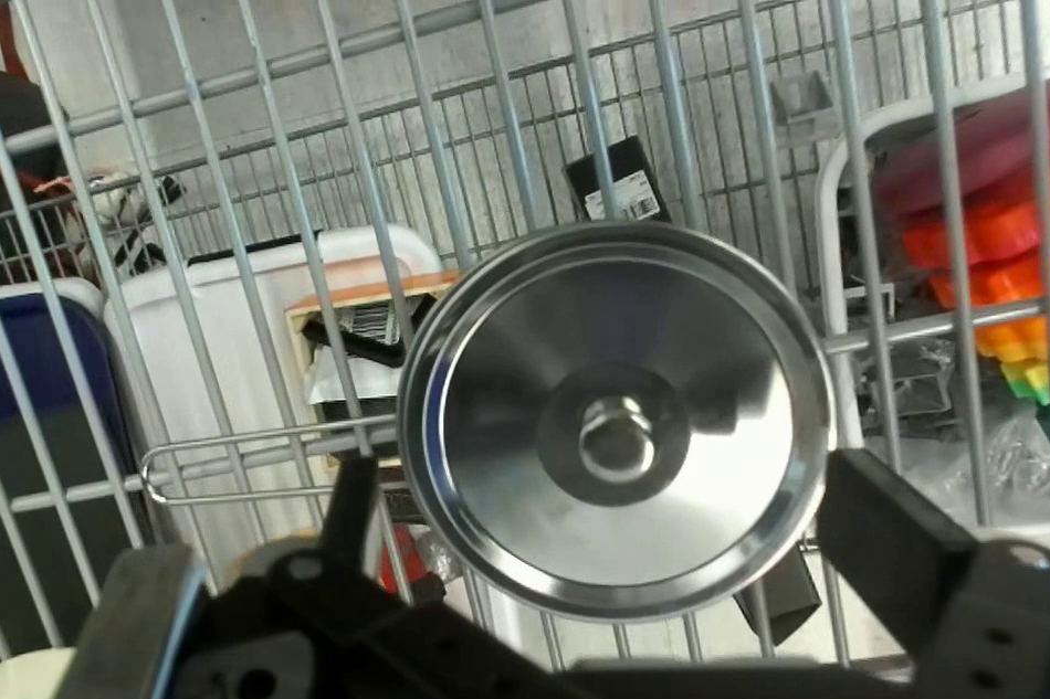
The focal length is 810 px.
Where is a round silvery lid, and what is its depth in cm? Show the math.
Location: (515, 519)
Opposite edges: (397, 422), (831, 422)
Size in the image = 831 − 397 = 434 px
Actual size ≈ 11.0 cm
Depth = focal length × actual size / size in the image = 810 × 11.0 / 434 = 20.5 cm
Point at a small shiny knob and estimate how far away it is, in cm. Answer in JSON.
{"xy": [618, 438], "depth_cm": 20.8}
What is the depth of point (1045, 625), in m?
0.094
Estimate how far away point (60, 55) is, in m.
0.964
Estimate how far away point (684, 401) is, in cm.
20.4
